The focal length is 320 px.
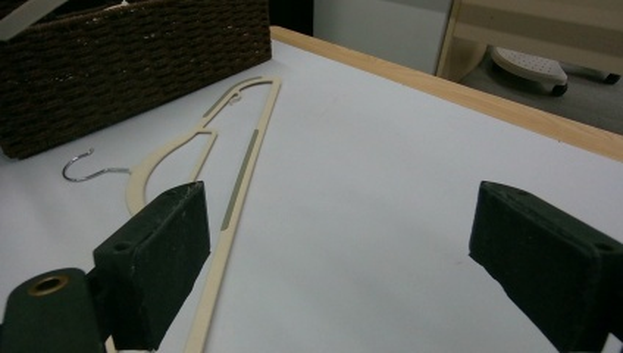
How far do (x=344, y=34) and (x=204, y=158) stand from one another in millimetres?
1522

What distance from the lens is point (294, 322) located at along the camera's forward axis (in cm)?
21.6

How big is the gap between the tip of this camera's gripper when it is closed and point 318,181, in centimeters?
20.6

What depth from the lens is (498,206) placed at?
3.32 inches

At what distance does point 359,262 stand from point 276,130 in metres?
0.199

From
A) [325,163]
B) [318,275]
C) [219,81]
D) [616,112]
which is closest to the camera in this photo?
[318,275]

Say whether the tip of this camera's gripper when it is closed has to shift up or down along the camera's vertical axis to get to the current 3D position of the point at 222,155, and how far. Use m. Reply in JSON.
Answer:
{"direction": "up", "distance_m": 0.030}

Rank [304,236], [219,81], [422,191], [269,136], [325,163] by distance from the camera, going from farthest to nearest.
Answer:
1. [219,81]
2. [269,136]
3. [325,163]
4. [422,191]
5. [304,236]

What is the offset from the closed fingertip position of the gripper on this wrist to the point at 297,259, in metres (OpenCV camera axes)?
(-0.019, 0.060, 0.141)

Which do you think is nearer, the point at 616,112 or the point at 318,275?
the point at 318,275

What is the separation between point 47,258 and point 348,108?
0.345m

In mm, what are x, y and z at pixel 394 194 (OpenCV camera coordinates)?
(79, 18, 301)

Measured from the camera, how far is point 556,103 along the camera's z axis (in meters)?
1.507

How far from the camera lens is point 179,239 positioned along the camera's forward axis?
0.078m

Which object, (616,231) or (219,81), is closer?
(616,231)

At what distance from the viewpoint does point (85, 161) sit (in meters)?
0.353

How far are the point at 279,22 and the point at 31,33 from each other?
1183 millimetres

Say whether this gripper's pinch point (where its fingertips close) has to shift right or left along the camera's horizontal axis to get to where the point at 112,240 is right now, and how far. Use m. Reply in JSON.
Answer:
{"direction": "left", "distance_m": 0.050}

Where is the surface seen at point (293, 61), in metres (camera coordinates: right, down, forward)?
(-0.029, -0.190, 0.527)

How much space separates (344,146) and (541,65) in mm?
1705

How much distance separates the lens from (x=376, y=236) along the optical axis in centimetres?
26.7

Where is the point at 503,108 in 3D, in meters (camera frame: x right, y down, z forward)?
(0.265, -0.094, 0.437)

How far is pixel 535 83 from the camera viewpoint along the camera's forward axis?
1.654 meters

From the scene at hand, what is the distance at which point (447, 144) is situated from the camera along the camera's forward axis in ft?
1.155

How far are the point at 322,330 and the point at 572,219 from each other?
6.92 inches

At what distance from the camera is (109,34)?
0.354 m
